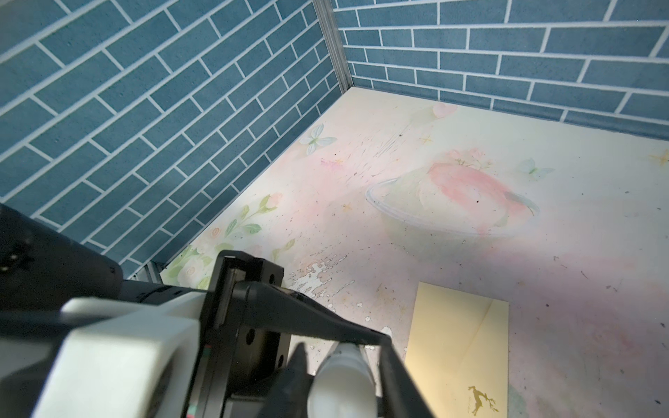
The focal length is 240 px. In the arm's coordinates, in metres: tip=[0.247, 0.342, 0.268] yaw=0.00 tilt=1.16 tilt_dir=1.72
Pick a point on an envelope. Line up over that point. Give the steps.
Envelope: at (456, 362)
Going straight down, the gripper lands at: (406, 396)
Gap right in the image ~ 0.066 m
Gap up in the image ~ 0.030 m
Image right, in the arm's axes = (cos(yaw), sin(yaw)) = (cos(0.00), sin(0.00)) = (1.000, 0.000)
Image up, in the arm's axes = (-sin(yaw), cos(yaw)) = (0.000, 1.000)
Move = gap right * image right + gap up * image up = 0.066 * (1.000, 0.000) + 0.030 * (0.000, 1.000) = (0.066, 0.030) m
Goal = tip + move = (0.247, 0.342) + (0.066, 0.030) = (0.313, 0.372) m
Length of the move = sqrt(0.066**2 + 0.030**2) = 0.072 m
Lined up to begin with (within 0.02 m)? 0.072 >= 0.02, so no
